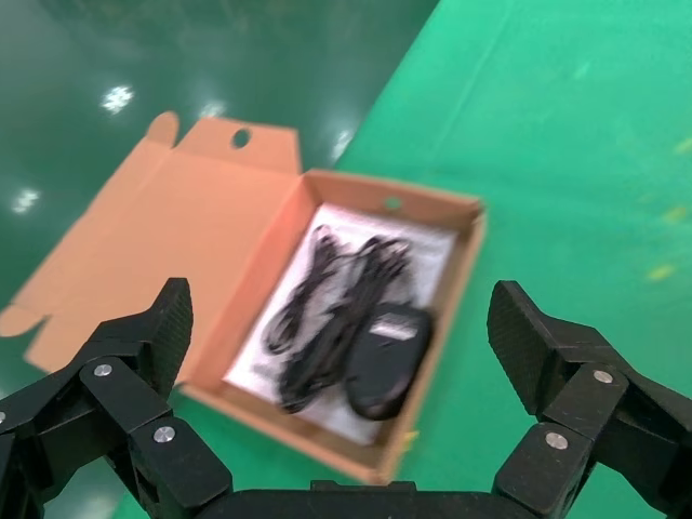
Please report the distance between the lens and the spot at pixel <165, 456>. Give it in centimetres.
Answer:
7.8
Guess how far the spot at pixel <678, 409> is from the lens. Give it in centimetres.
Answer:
10.0
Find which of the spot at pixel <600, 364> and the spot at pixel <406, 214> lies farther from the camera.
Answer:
spot at pixel <406, 214>
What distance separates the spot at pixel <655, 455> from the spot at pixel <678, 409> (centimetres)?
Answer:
1.1
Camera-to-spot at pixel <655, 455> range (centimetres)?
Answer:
10.0
